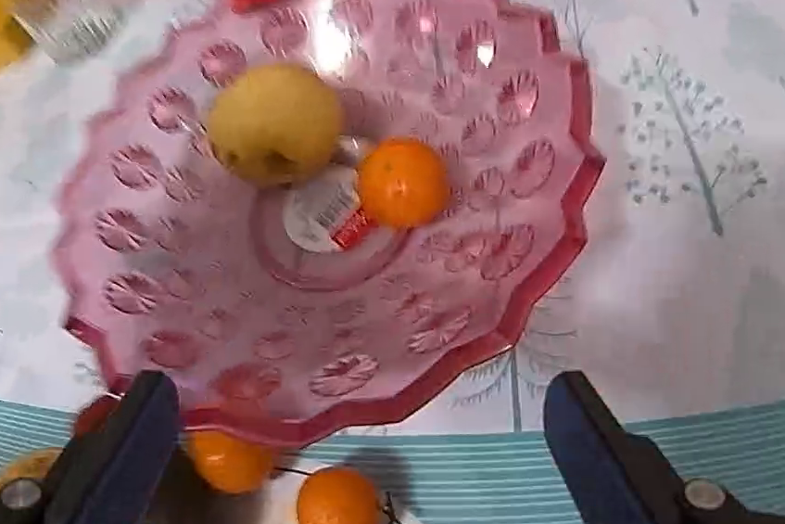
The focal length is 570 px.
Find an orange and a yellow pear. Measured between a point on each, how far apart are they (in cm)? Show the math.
Orange: pixel (403, 183), depth ≈ 26.7 cm
Yellow pear: pixel (276, 122), depth ≈ 27.7 cm
Difference across the image ≈ 6.9 cm
Depth difference = 27.7 - 26.7 = 1.0 cm
Straight-line distance = sqrt(difference across the image^2 + depth difference^2) = sqrt(6.9^2 + 1.0^2) = 7.0 cm
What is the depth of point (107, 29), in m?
0.473
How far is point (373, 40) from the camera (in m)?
0.328
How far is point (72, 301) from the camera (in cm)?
24.4
